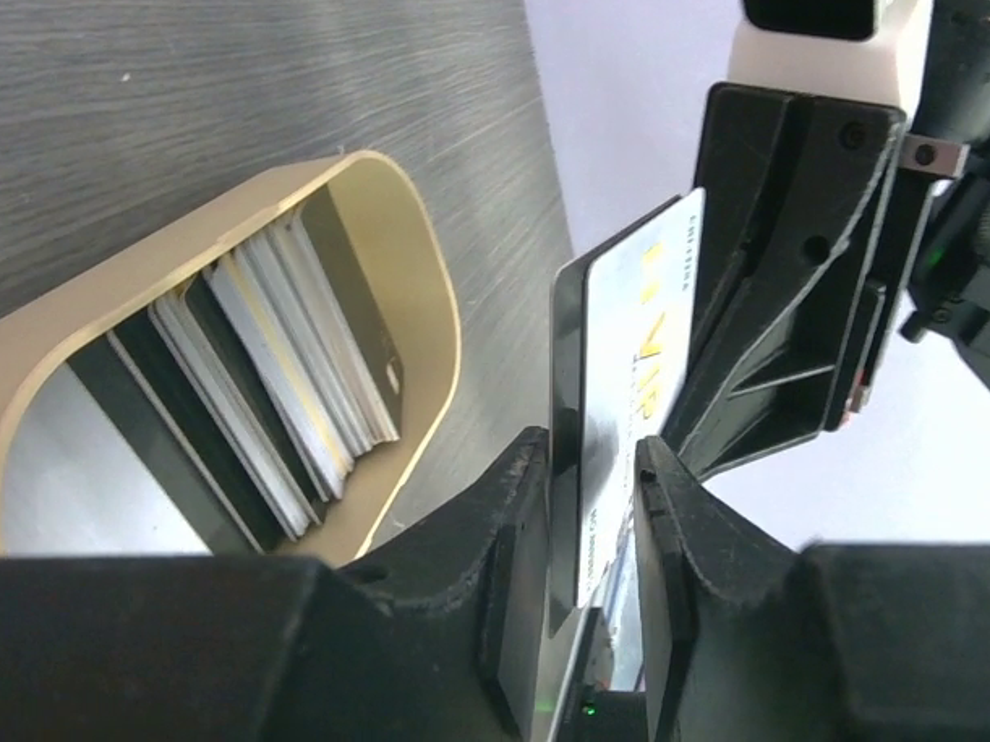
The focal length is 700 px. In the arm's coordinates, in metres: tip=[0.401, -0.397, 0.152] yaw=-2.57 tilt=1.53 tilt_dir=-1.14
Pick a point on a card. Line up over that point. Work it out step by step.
Card: at (644, 323)
Going straight down, the gripper lands at: (155, 490)
Offset right in the picture ≈ -0.013 m, ignoring height (the point only appears right of the landing spot because of the viewpoint)
Offset up in the picture ≈ 0.019 m
Picture right, in the arm's axes = (cos(yaw), sin(yaw)) = (cos(-2.57), sin(-2.57)) = (-0.841, -0.541)
Picture up, in the arm's axes = (-sin(yaw), cos(yaw)) = (0.541, -0.841)
Move = offset right × picture right + offset up × picture up = -0.013 × (-0.841, -0.541) + 0.019 × (0.541, -0.841) = (0.021, -0.009) m
Target = tip + move = (0.401, -0.397) + (0.021, -0.009) = (0.422, -0.406) m
Distance to move = √(0.021² + (-0.009)²) = 0.023 m
Lined up before moving (within 0.02 m)? 0.023 ≥ 0.02, so no
